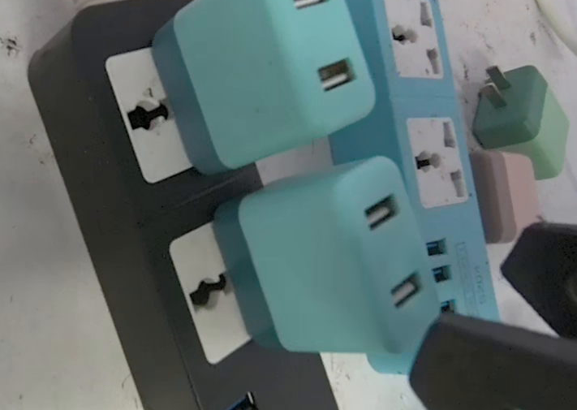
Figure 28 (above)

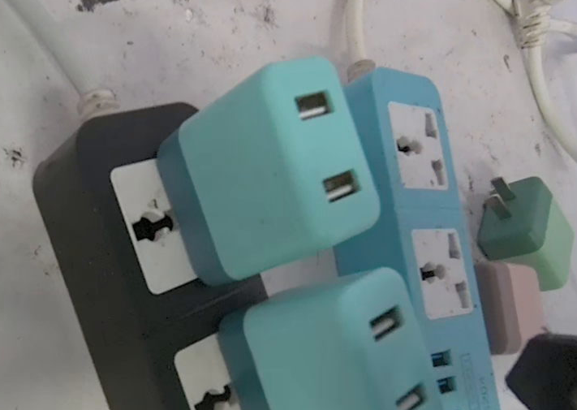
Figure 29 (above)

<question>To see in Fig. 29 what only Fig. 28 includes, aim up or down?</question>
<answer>down</answer>
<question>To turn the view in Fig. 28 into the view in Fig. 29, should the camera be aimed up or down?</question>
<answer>up</answer>
